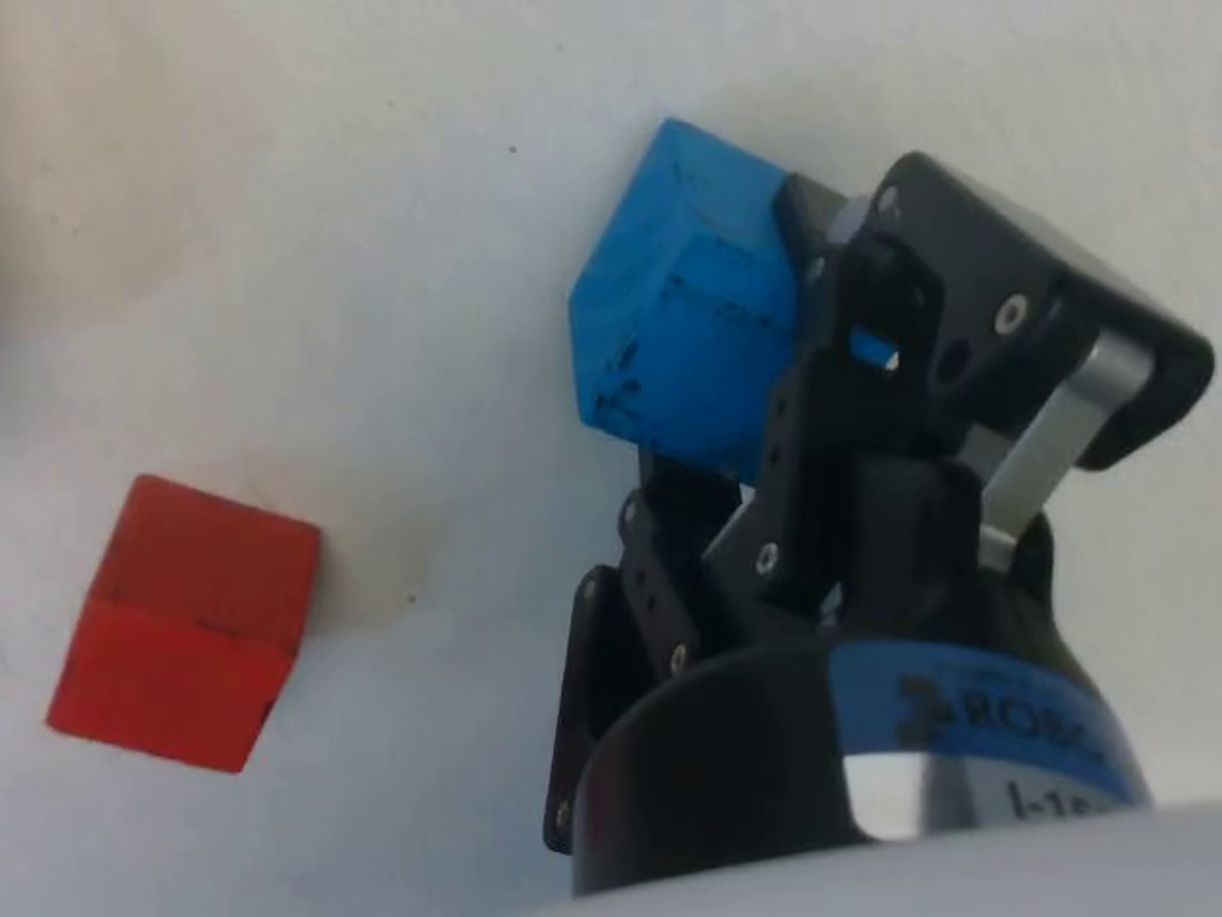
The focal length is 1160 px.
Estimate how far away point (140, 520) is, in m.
0.289
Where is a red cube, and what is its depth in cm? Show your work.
Position in the image: (197, 602)
Edges: (150, 751), (231, 502)
Size in the image = √((231 − 150)² + (751 − 502)²) = 262 px
True size ≈ 6.5 cm
Depth = focal length × true size ÷ size in the image = 1160 × 6.5 ÷ 262 = 28.8 cm
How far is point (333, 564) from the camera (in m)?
0.326
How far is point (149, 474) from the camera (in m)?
0.302
